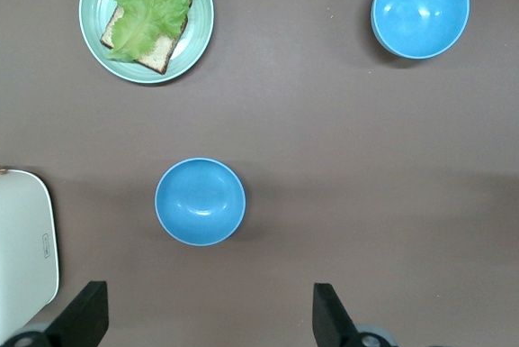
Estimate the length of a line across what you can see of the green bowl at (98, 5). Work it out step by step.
Actual size ≈ 19.8 cm
Edges: (79, 13), (213, 13)
Size in pixels = 213 - 79 = 134 px
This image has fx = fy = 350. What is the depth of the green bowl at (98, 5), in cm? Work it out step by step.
Distance = focal length · actual size / size in pixels = 350 · 19.8 / 134 = 51.7 cm
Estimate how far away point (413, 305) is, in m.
0.593
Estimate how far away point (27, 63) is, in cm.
54.2
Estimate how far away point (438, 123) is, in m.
0.552
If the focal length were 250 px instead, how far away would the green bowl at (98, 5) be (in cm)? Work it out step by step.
Distance = focal length · actual size / size in pixels = 250 · 19.8 / 134 = 36.9 cm
